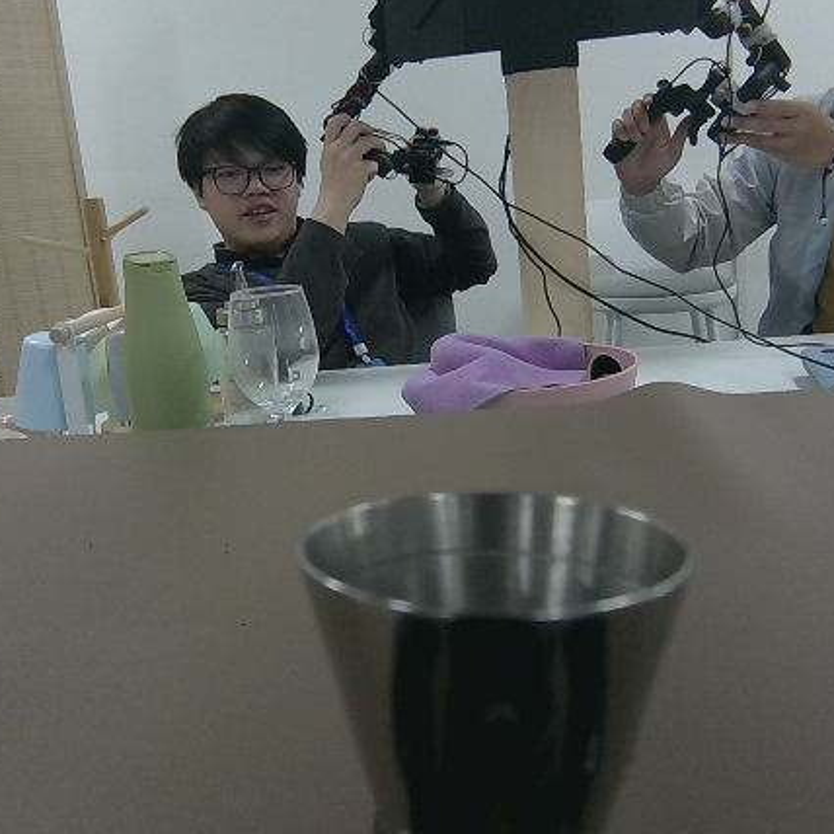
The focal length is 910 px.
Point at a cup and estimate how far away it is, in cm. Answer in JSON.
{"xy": [495, 624], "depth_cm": 18.0}
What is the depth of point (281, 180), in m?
1.431
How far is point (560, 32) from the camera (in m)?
1.160
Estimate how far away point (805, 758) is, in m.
0.261
